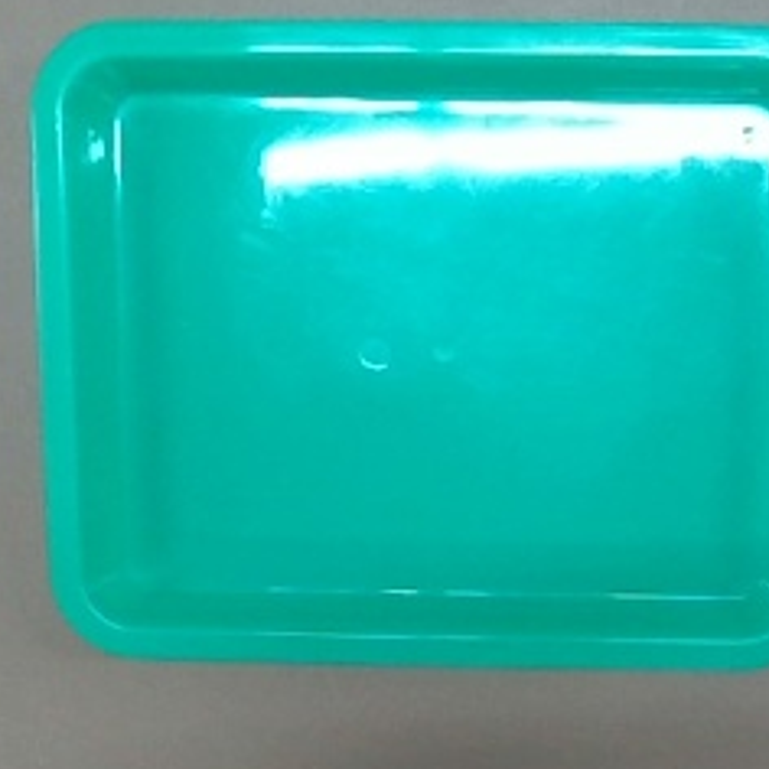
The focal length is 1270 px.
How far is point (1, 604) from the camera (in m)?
0.56
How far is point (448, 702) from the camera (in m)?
0.57
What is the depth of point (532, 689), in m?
0.56
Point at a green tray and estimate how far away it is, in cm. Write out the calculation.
Position in the image: (444, 324)
Endpoints: (435, 661), (442, 22)
Span in the image = √((442 - 435)² + (661 - 22)²) = 639 px
True span ≈ 26.0 cm
Distance = focal length · true span / span in the image = 1270 · 26.0 / 639 = 51.7 cm
